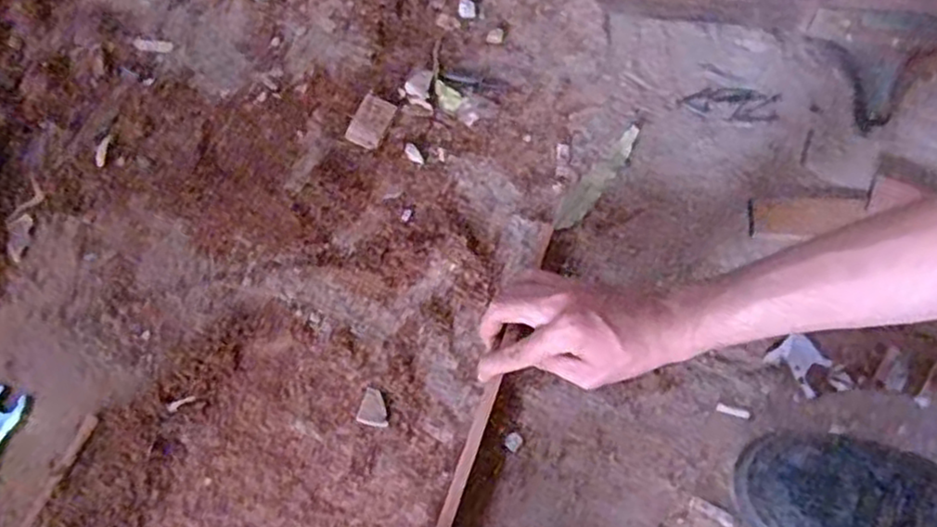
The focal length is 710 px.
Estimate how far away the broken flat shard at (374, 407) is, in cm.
55.8
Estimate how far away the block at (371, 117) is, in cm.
63.6
